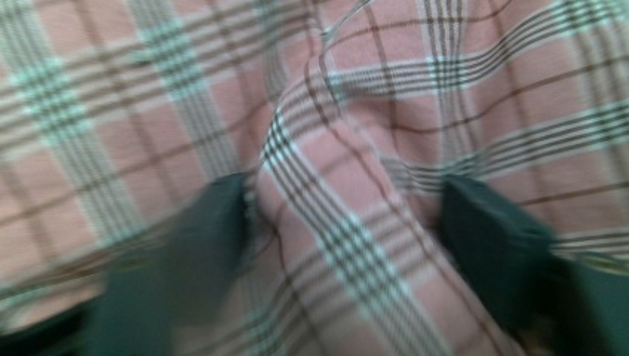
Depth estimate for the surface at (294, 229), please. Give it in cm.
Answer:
8.9 centimetres.
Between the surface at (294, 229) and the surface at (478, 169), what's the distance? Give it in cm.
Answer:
I get 5.9 centimetres.
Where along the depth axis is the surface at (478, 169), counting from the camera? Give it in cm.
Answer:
I'd estimate 9.9 centimetres.
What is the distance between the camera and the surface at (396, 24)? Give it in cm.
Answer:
Around 11.3 centimetres.
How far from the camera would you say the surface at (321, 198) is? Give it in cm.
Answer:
It's 9.8 centimetres away.
